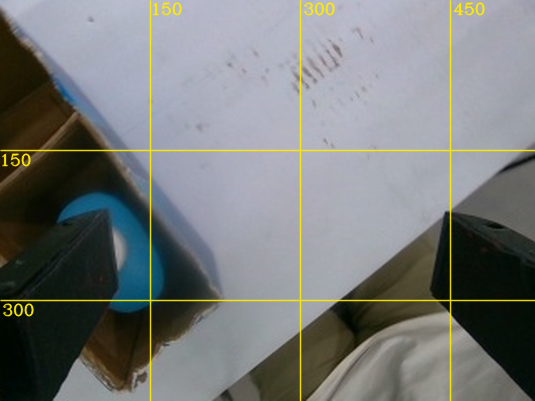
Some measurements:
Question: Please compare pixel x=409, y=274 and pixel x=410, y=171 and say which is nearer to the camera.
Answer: pixel x=410, y=171

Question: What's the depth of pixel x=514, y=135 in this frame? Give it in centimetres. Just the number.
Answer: 48.1

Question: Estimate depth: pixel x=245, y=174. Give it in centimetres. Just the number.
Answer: 40.2

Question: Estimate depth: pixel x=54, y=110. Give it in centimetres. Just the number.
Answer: 35.7

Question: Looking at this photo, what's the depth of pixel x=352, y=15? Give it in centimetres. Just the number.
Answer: 42.1

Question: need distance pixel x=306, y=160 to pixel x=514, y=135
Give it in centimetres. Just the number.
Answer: 27.4

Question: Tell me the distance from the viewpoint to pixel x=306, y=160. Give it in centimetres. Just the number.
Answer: 41.8

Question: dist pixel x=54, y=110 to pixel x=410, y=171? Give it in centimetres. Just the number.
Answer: 40.6

